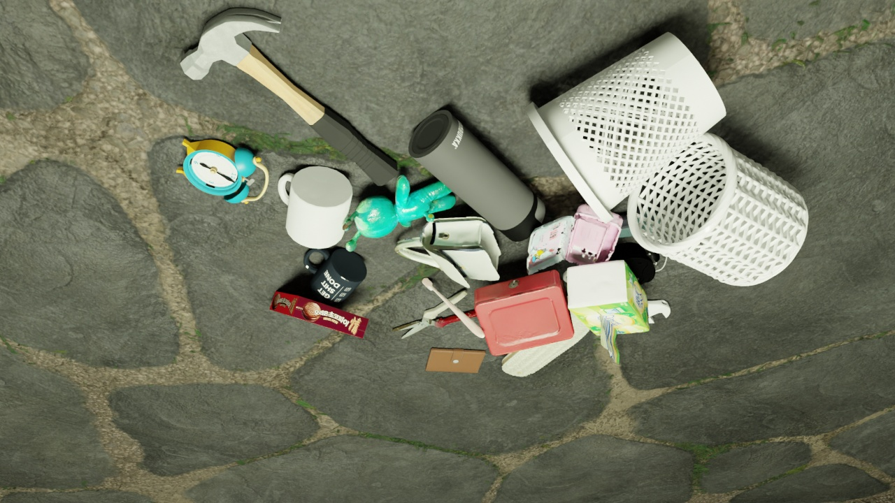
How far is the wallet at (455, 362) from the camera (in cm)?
141.1
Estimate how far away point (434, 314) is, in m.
1.274
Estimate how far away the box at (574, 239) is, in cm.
106.9
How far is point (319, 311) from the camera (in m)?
1.143
